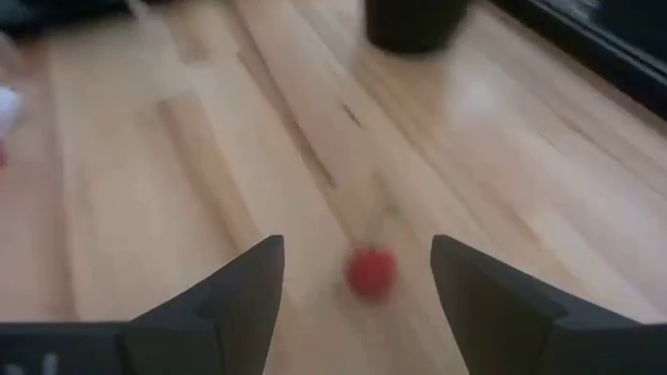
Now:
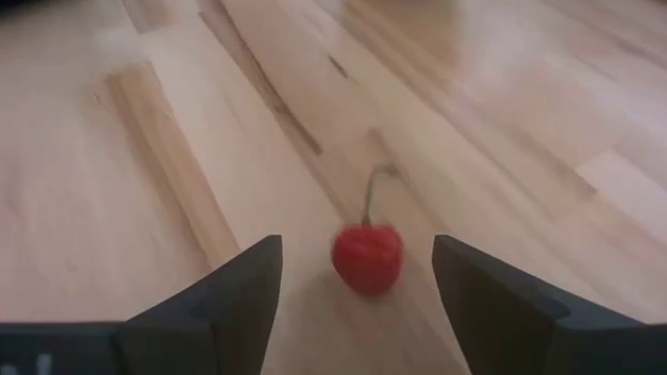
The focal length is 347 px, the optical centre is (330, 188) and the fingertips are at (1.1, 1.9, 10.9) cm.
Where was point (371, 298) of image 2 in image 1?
[373, 308]
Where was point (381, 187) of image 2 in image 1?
[382, 219]
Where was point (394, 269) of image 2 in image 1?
[392, 284]
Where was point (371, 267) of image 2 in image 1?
[374, 280]
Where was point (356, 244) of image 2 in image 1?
[362, 262]
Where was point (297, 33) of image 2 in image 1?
[318, 81]
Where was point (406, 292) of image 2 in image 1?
[400, 304]
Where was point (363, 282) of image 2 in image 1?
[367, 293]
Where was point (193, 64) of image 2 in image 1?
[233, 99]
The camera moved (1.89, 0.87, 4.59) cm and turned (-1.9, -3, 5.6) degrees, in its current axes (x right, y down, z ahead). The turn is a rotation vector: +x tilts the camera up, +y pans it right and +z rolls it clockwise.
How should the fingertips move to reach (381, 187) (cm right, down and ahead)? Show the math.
In image 1: (382, 219)
Lens distortion: small
Without the rotation = (382, 219) rotated by (1.9, 3, -5.6) degrees = (403, 202)
Shift in x = 403 − 381 = 22 px
Pixels from centre = 403 − 330 = 73 px
Depth = (focal length × move right − pixels from centre × move ahead) / shift = (347 × 1.89 − 73 × 4.59) / 22 = (655.83 − 335.07) / 22 = 320.76 / 22 = 14.6 cm
Right of the camera = (x − centre x) × depth / focal length = (381 − 330) × 14.6 / 347 = 2.1 cm
Down from the camera = (y − centre y) × depth / focal length = (187 − 188) × 14.6 / 347 = 0.0 cm
From the fingertips = (right, down, depth) − fingertips = (2.1, 0.0, 14.6) − (1.1, 1.9, 10.9) = (1.0, -1.9, 3.7) cm
Would the fingertips close on that exact spot? no
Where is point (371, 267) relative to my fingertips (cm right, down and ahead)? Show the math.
In image 1: (374, 280)
Lens distortion: small
Without the rotation = (374, 280) rotated by (1.9, 3, -5.6) degrees = (400, 263)
Shift in x = 400 − 371 = 29 px
Pixels from centre = 400 − 330 = 70 px
Depth = (focal length × move right − pixels from centre × move ahead) / shift = (347 × 1.89 − 70 × 4.59) / 29 = (655.83 − 321.3) / 29 = 334.53 / 29 = 11.5 cm
Right of the camera = (x − centre x) × depth / focal length = (371 − 330) × 11.5 / 347 = 1.4 cm
Down from the camera = (y − centre y) × depth / focal length = (267 − 188) × 11.5 / 347 = 2.6 cm
From the fingertips = (right, down, depth) − fingertips = (1.4, 2.6, 11.5) − (1.1, 1.9, 10.9) = (0.3, 0.7, 0.6) cm
Would the fingertips close on that exact spot? yes
